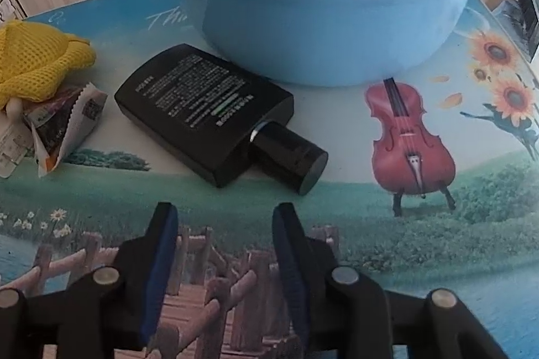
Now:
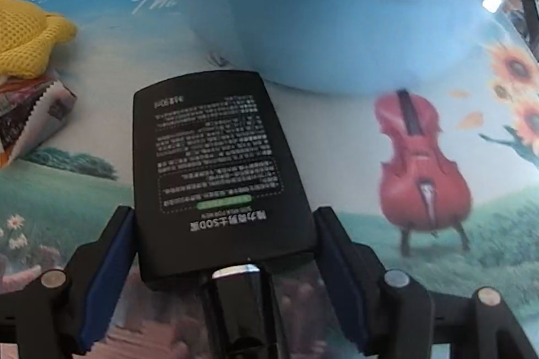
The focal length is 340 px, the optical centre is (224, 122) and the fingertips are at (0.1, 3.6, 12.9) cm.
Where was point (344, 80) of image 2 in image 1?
[337, 75]
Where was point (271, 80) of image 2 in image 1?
[275, 79]
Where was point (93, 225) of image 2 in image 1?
[131, 209]
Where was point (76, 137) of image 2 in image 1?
[108, 137]
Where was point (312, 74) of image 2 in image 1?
[309, 72]
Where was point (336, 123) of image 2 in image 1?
[334, 110]
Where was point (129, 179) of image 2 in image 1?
[160, 169]
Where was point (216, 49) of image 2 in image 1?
[227, 56]
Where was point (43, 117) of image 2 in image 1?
[79, 118]
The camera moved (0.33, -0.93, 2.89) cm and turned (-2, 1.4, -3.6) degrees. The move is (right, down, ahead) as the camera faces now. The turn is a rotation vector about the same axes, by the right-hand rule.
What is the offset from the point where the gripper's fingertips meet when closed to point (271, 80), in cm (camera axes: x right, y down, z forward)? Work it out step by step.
In image 1: (275, 79)
Lens distortion: small
Corrected for the turn = (275, 79) rotated by (2, -1.4, 3.6) degrees = (270, 70)
Shift in y = 70 - 80 = -10 px
Pixels from centre = 70 - 122 = -52 px
Depth = (focal length · move down - pixels from centre · move ahead) / shift = (340 · (-0.93) - (-52) · 2.89) / (-10) = (-316.2 - (-150.28)) / (-10) = -165.92 / (-10) = 16.6 cm
Right of the camera = (x - centre x) · depth / focal length = (271 - 224) · 16.6 / 340 = 2.3 cm
Down from the camera = (y - centre y) · depth / focal length = (80 - 122) · 16.6 / 340 = -2.1 cm
Offset = (right, down, depth) - fingertips = (2.3, -2.1, 16.6) - (0.1, 3.6, 12.9) = (2.2, -5.7, 3.7) cm
Between the fingers? no
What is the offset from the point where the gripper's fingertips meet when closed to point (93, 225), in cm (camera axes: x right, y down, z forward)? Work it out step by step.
In image 1: (131, 209)
Lens distortion: too large to triangulate
Estimated depth ≈ 13.6 cm
Right of the camera ≈ -5.8 cm
Down from the camera ≈ 4.5 cm
Offset = (right, down, depth) - fingertips = (-5.8, 4.5, 13.6) - (0.1, 3.6, 12.9) = (-5.9, 0.9, 0.7) cm
Between the fingers? no
